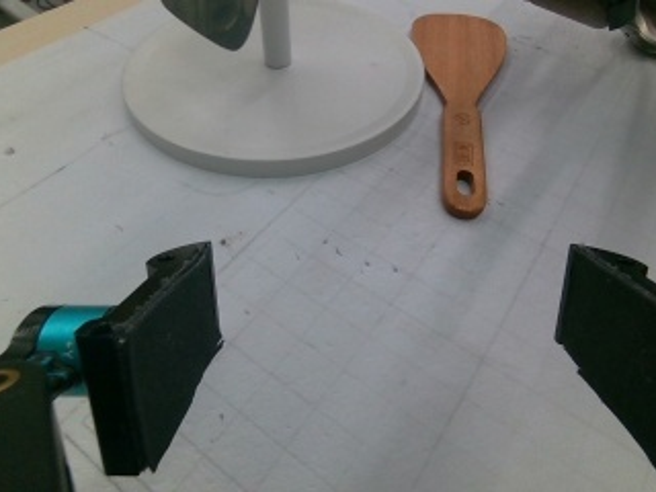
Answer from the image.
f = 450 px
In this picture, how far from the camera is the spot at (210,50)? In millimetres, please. about 326 millimetres
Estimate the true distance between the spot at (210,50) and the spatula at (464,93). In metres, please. about 0.185 metres
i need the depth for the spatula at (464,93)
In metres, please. about 0.302 metres
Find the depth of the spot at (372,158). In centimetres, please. about 27.2 centimetres
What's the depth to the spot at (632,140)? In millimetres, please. about 286 millimetres
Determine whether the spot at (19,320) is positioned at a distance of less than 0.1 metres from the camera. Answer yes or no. no
